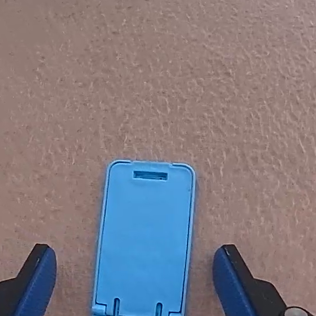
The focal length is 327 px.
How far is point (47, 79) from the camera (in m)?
0.154
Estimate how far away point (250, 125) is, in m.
0.135
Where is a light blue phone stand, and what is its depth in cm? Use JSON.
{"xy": [143, 265], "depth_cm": 12.3}
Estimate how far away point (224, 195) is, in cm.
13.0
